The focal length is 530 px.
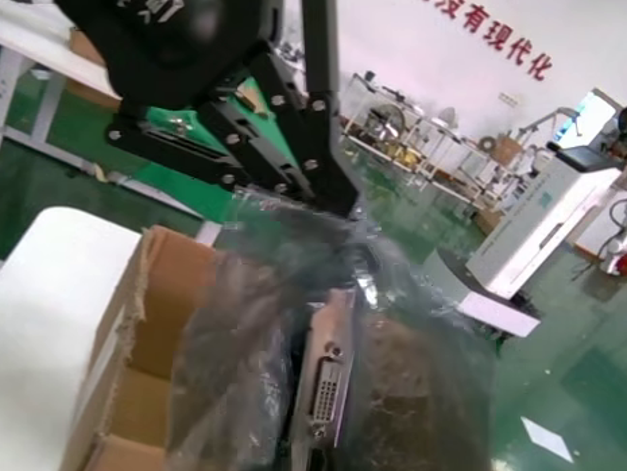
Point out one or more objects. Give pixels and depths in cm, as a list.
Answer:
- graphics card [321,406]: 15.5 cm

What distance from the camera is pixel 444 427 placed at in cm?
16.6

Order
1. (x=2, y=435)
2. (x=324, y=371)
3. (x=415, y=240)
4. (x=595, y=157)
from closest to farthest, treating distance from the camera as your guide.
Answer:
1. (x=324, y=371)
2. (x=2, y=435)
3. (x=595, y=157)
4. (x=415, y=240)

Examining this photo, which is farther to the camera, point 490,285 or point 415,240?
point 415,240

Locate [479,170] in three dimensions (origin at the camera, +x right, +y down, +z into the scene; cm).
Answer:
(183.4, -71.1, 602.9)

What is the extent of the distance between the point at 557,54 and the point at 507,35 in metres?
0.589

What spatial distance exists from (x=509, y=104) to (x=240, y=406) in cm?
639.7

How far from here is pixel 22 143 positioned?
2335mm

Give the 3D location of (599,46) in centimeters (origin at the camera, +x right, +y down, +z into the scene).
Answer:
(297.9, -196.5, 578.0)

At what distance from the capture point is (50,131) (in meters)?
2.599

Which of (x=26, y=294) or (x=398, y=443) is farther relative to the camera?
(x=26, y=294)

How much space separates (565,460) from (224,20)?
9.099 ft

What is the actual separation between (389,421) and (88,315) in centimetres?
49.8

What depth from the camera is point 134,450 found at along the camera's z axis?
0.864 feet

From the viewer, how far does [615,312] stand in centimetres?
536.7

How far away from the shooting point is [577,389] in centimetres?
327.0

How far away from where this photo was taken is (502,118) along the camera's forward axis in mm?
6043

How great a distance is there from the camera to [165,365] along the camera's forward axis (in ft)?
1.748
